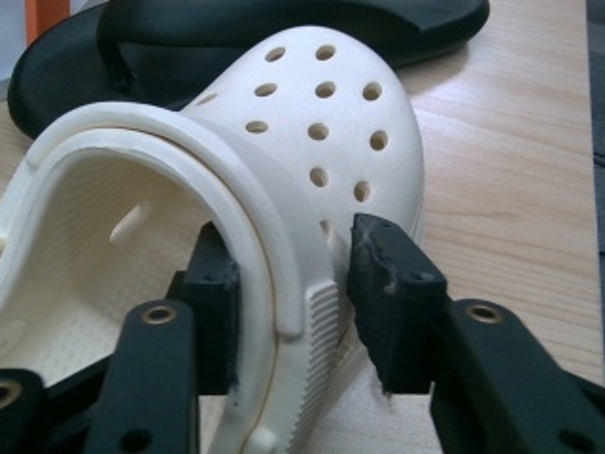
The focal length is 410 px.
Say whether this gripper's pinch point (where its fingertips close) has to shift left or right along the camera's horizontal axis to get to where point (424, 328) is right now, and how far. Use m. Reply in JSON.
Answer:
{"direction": "right", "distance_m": 0.024}

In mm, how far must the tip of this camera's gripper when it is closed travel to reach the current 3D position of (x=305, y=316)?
36

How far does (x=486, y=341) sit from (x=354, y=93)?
0.092 meters

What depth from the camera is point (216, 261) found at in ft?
0.254

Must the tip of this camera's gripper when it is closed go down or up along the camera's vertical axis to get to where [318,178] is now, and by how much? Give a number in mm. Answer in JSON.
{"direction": "up", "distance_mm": 19}

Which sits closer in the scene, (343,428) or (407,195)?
(407,195)

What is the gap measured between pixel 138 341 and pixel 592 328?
0.598 feet

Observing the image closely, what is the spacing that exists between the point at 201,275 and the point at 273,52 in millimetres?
108

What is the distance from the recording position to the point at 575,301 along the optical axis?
0.181 meters

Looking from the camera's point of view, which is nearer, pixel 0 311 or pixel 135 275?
pixel 0 311

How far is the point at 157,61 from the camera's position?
0.696 feet

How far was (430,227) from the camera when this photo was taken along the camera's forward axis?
19.5cm

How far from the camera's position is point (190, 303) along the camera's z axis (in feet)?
0.233

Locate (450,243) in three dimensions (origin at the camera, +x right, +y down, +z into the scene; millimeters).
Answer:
(66, 7, 191)

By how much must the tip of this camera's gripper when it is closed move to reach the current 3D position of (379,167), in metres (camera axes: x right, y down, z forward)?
(0.023, -0.023, 0.007)

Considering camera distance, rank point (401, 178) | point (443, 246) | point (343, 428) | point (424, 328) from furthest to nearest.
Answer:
point (443, 246)
point (343, 428)
point (401, 178)
point (424, 328)

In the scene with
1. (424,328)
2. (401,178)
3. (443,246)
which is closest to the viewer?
(424,328)

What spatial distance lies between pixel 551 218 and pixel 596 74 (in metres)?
1.426

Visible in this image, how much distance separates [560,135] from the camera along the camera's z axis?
0.233 m

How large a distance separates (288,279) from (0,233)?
64 millimetres

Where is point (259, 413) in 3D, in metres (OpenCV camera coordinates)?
(-0.008, 0.036, 0.080)

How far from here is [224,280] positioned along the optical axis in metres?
0.071

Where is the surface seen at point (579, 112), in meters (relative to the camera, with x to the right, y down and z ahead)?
(0.154, -0.064, 0.244)

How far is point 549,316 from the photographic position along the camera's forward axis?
17.6 cm

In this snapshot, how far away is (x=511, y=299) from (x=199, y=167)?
5.97 inches

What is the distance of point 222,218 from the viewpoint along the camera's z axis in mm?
78
